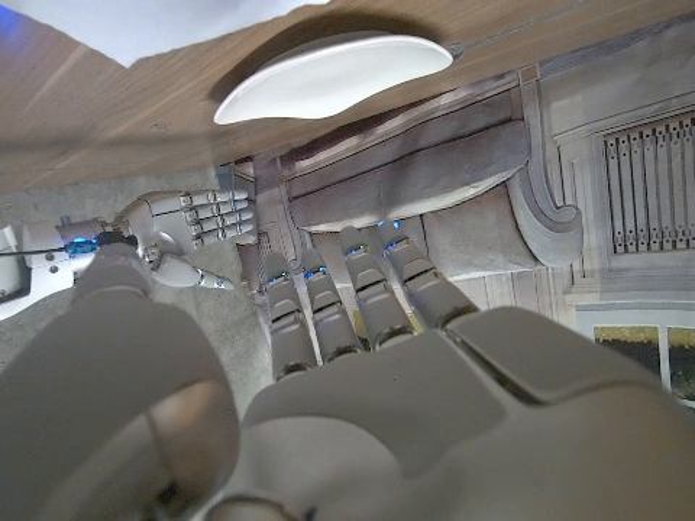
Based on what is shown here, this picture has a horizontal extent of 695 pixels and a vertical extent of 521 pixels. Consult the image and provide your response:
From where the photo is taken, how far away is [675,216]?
59.0cm

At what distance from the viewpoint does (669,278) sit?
0.608m

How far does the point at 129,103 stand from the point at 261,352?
40.49 inches

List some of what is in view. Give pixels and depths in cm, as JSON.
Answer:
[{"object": "white paper plate", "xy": [330, 75], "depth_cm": 31.2}]

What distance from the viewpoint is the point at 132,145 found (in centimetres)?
40.6

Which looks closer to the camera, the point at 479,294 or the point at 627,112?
the point at 627,112

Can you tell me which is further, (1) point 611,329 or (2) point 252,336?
(2) point 252,336

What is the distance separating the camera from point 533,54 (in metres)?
0.532

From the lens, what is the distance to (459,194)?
2.284 feet

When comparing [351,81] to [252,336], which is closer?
[351,81]

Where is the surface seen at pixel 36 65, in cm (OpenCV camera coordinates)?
(-17.9, -10.4, 16.2)

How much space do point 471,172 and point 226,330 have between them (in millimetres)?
827

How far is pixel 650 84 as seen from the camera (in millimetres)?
568

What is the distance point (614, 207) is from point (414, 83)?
385 millimetres

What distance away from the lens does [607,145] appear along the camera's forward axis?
603mm

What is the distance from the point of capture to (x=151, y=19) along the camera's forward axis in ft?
0.523

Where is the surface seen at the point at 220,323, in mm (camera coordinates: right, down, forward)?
(-426, 194, 1016)

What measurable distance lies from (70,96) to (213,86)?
113 millimetres
